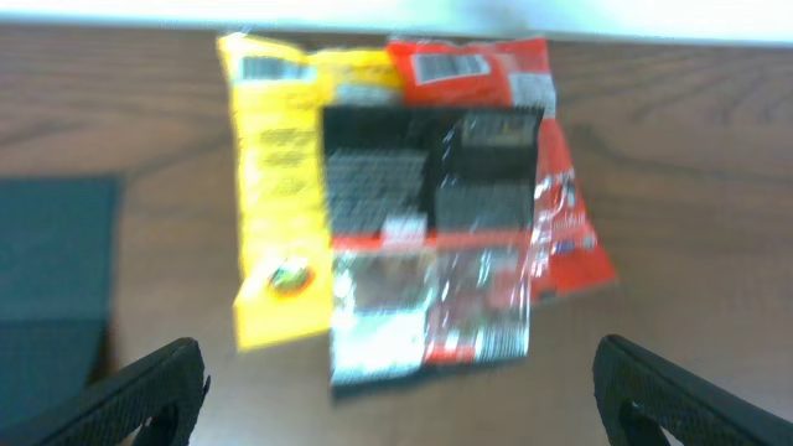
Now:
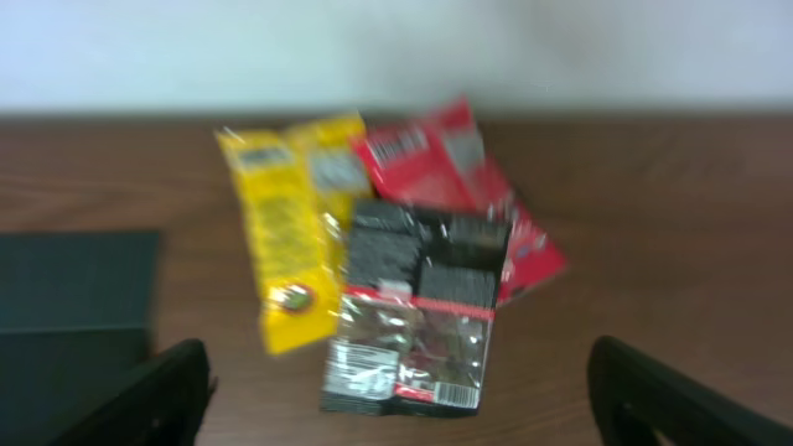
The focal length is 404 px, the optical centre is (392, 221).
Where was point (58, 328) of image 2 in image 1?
out of view
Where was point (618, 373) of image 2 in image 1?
on the gripper
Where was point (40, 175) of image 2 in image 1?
out of view
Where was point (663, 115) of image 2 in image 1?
[749, 46]
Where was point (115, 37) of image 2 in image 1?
out of view
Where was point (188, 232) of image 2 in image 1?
[151, 179]
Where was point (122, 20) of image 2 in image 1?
out of view
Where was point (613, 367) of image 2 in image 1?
on the gripper
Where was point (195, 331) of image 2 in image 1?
[166, 317]
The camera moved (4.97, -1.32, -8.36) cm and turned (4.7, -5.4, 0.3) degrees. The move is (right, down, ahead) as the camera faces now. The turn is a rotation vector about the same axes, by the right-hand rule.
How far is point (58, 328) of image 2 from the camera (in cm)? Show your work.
In image 1: out of view, so can't triangulate
Estimated depth: about 30.6 cm
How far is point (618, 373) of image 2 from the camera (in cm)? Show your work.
In image 1: it moves with the camera, so can't triangulate
Estimated depth: about 8.0 cm
